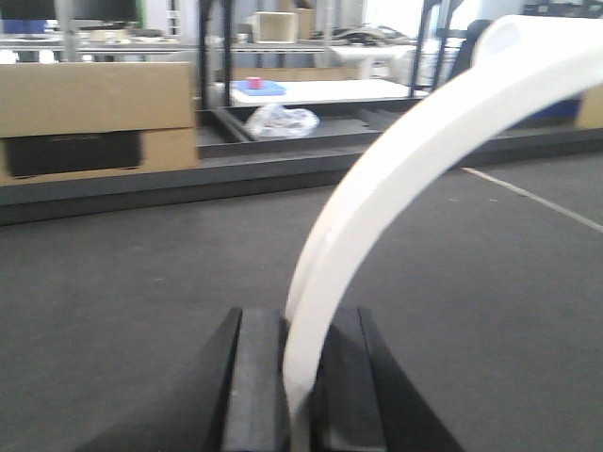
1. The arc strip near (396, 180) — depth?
95 mm
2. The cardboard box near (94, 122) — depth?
903 mm
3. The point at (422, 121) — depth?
92 mm
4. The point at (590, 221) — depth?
987 mm
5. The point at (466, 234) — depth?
925 mm
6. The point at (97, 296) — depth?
698 mm
